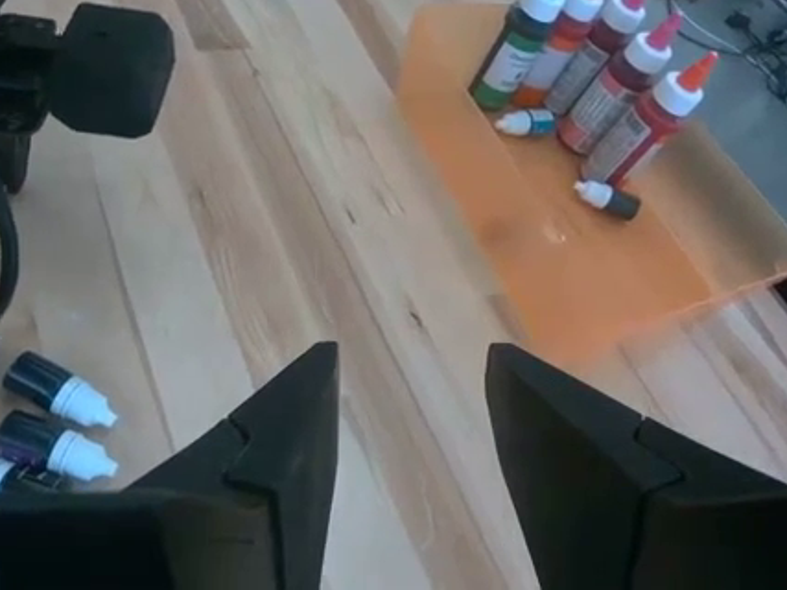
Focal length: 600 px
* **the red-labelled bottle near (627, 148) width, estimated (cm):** 3
